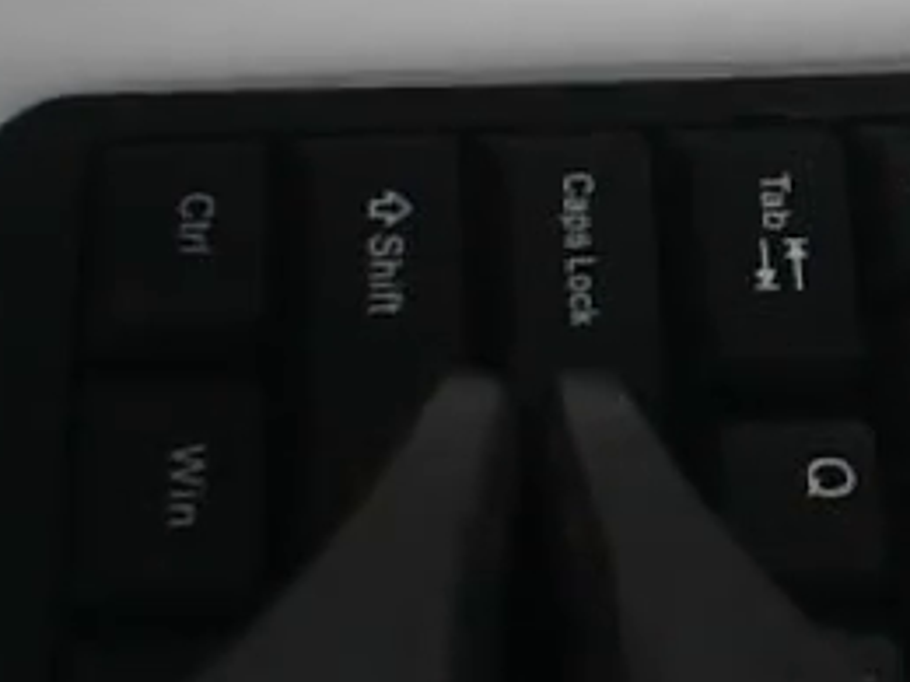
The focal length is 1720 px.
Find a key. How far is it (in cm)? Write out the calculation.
Location: (176, 215)
Edge pixels: (176, 145), (176, 354)
Span in the image = 354 - 145 = 209 px
True span ~ 2.1 cm
Depth = focal length * true span / span in the image = 1720 * 2.1 / 209 = 17.3 cm
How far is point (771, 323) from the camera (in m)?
0.164
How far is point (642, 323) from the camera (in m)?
0.164
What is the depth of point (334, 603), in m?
0.083
